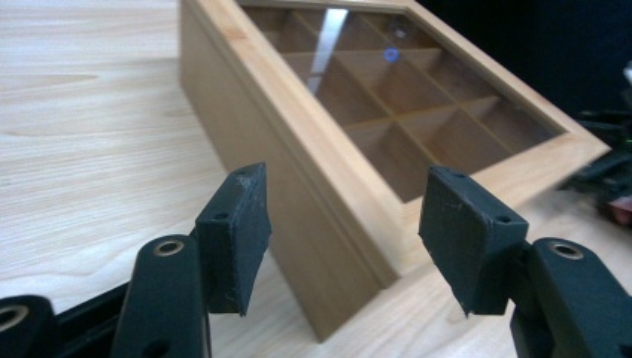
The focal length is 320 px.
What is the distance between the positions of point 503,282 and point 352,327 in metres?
0.125

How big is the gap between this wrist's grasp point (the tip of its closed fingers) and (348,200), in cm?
1.0

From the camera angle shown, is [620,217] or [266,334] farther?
[620,217]

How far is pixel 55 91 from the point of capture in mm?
228

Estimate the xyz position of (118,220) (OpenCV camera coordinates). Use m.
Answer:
(-0.112, 0.023, 0.183)

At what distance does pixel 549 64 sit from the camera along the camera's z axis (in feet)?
3.624

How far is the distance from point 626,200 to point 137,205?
0.382 meters

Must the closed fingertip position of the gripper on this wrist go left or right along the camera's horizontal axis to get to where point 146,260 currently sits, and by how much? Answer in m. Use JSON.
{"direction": "left", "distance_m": 0.043}

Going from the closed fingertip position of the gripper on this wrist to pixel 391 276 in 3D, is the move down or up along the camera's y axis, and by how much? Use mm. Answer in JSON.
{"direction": "down", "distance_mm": 23}

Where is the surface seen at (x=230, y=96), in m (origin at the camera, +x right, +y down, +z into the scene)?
(-0.050, -0.049, 0.190)

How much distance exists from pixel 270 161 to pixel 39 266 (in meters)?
0.124

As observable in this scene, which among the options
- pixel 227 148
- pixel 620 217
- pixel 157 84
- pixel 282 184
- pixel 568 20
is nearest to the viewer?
pixel 282 184

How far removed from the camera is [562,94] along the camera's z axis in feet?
3.609

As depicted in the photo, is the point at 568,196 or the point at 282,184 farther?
the point at 568,196

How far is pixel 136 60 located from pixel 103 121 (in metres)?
0.080

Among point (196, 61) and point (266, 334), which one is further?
point (196, 61)

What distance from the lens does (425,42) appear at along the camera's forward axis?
29.0cm

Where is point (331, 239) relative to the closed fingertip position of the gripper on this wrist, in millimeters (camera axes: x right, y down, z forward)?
(-3, 18, 24)

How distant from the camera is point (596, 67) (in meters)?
1.011

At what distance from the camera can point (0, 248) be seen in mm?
157

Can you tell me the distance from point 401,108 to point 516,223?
0.212m

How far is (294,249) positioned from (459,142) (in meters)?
0.150

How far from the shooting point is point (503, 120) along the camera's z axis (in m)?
0.235

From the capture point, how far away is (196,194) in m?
0.208

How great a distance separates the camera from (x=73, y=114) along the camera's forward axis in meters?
0.221

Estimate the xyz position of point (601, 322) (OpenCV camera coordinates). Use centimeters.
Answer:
(4.4, 2.2, 5.0)

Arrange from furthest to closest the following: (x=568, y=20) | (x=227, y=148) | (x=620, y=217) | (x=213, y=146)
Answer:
1. (x=568, y=20)
2. (x=620, y=217)
3. (x=213, y=146)
4. (x=227, y=148)
